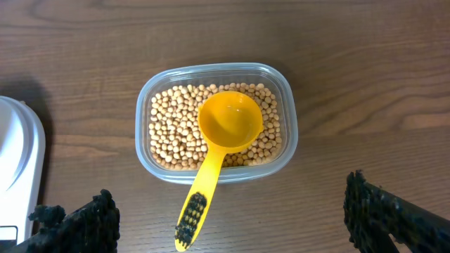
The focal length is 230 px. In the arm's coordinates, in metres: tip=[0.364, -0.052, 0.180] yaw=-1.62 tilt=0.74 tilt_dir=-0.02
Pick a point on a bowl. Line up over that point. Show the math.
Bowl: pixel (221, 74)
Where the gripper would land: (228, 201)
Error right in the image ≈ -0.006 m
Error up in the image ≈ 0.131 m
Image right, in the arm's axes = (cos(yaw), sin(yaw)) = (cos(-1.62), sin(-1.62)) = (-0.049, -0.999)
Image up, in the arm's axes = (-sin(yaw), cos(yaw)) = (0.999, -0.049)
Move = error right × image right + error up × image up = -0.006 × (-0.049, -0.999) + 0.131 × (0.999, -0.049) = (0.131, 0.000) m
Target = tip + move = (0.364, -0.052) + (0.131, 0.000) = (0.495, -0.052) m
Length of the move = √(0.131² + 0.000²) = 0.131 m
Lined up before moving (within 0.02 m)? 0.131 ≥ 0.02, so no
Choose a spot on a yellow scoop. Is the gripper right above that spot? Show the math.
Yellow scoop: pixel (230, 116)
Where the gripper would land: (228, 201)
Error right in the image ≈ 0.003 m
Error up in the image ≈ 0.087 m
Image right, in the arm's axes = (cos(yaw), sin(yaw)) = (cos(-1.62), sin(-1.62)) = (-0.049, -0.999)
Image up, in the arm's axes = (-sin(yaw), cos(yaw)) = (0.999, -0.049)
Move = error right × image right + error up × image up = 0.003 × (-0.049, -0.999) + 0.087 × (0.999, -0.049) = (0.087, -0.007) m
Target = tip + move = (0.364, -0.052) + (0.087, -0.007) = (0.451, -0.059) m
Length of the move = √(0.087² + (-0.007)²) = 0.087 m
Lined up (within 0.02 m)? 0.087 ≥ 0.02, so no
